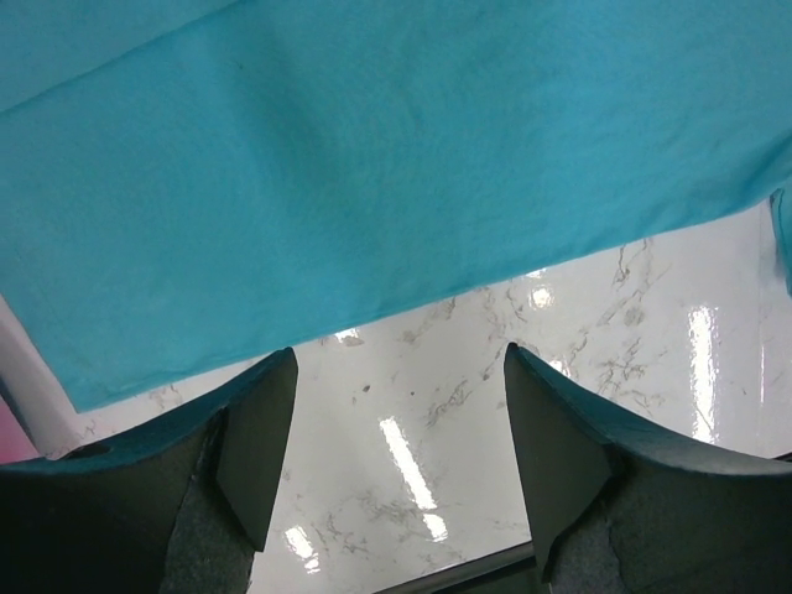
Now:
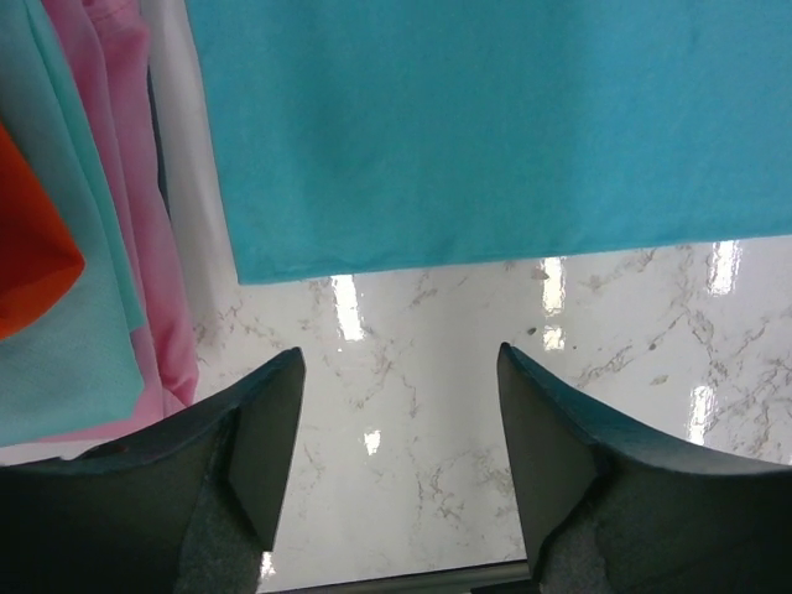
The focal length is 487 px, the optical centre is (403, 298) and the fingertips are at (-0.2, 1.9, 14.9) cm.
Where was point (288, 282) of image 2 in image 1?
[124, 400]
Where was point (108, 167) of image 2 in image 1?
out of view
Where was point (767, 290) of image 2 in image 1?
[575, 307]
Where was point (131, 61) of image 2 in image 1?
out of view
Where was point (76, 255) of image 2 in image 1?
out of view
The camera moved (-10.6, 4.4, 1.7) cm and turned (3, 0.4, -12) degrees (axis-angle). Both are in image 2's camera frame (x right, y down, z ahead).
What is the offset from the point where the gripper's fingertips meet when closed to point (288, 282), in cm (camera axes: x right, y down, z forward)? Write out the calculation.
In image 1: (124, 400)
Lens distortion: small
With the camera's turn undone = (124, 400) rotated by (-3, -0.4, 12) degrees = (99, 365)
Parallax in x = 99 - 288 = -189 px
Pixels from centre = 99 - 403 = -304 px
Depth = (focal length · move right - pixels from centre · move ahead) / parallax = (487 · (-10.6) - (-304) · 1.7) / (-189) = (-5162.2 - (-516.8)) / (-189) = -4645.4 / (-189) = 24.6 cm
Right of the camera = (x - centre x) · depth / focal length = (288 - 403) · 24.6 / 487 = -5.8 cm
Down from the camera = (y - centre y) · depth / focal length = (282 - 298) · 24.6 / 487 = -0.8 cm
Offset = (right, down, depth) - fingertips = (-5.8, -0.8, 24.6) - (-0.2, 1.9, 14.9) = (-5.6, -2.7, 9.7) cm
Would closing now pinch that exact spot? no
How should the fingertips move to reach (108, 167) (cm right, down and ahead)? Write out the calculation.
In image 1: out of view, so can't triangulate
Depth by eye ≈ 18.0 cm
Right of the camera = (x - centre x) · depth / focal length = (108 - 403) · 18.0 / 487 = -10.9 cm
Down from the camera = (y - centre y) · depth / focal length = (167 - 298) · 18.0 / 487 = -4.8 cm
Offset = (right, down, depth) - fingertips = (-10.9, -4.8, 18.0) - (-0.2, 1.9, 14.9) = (-10.7, -6.7, 3.1) cm
Would closing now pinch that exact spot? no
